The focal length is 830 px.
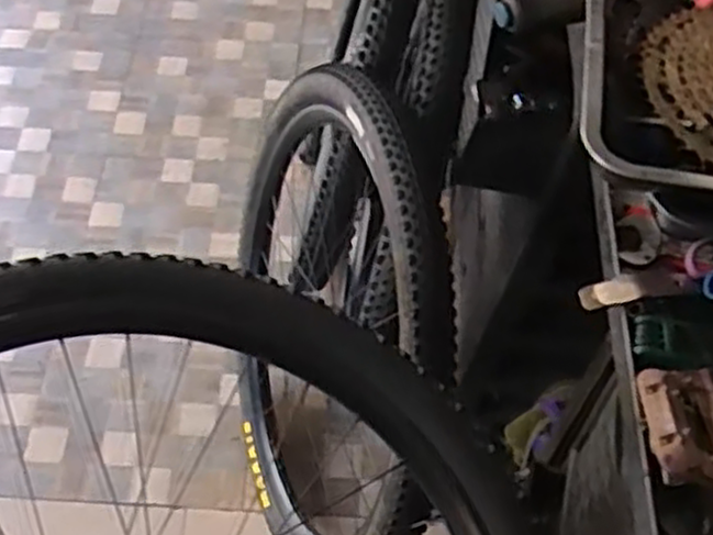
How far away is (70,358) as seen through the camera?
59.14 inches

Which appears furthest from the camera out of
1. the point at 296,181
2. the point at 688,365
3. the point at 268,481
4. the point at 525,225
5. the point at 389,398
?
the point at 296,181

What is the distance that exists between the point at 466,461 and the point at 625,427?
0.200 meters

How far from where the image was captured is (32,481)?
4.573 ft

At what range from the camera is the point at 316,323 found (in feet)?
2.527

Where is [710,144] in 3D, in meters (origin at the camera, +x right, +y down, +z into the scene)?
(0.248, -0.085, 0.603)

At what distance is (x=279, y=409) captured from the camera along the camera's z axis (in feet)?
4.693

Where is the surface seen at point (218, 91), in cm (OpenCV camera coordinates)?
(-31.5, -39.2, 192.7)

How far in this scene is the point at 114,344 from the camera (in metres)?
1.547

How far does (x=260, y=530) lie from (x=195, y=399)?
272 mm

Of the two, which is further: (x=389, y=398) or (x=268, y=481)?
(x=268, y=481)

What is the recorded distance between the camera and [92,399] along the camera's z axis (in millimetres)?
1487

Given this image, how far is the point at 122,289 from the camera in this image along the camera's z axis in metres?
0.750

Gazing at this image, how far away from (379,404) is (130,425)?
839 mm

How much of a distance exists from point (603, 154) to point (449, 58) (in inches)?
18.65

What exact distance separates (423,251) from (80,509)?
0.856 metres

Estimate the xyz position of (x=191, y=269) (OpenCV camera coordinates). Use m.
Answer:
(-0.153, 0.003, 0.768)

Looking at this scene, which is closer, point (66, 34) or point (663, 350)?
point (663, 350)

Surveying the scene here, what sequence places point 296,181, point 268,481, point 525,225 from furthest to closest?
point 296,181, point 268,481, point 525,225

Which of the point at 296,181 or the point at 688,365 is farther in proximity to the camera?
the point at 296,181

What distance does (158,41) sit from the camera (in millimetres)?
2040

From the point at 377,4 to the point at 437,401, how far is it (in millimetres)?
620

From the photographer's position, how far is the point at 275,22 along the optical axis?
82.64 inches
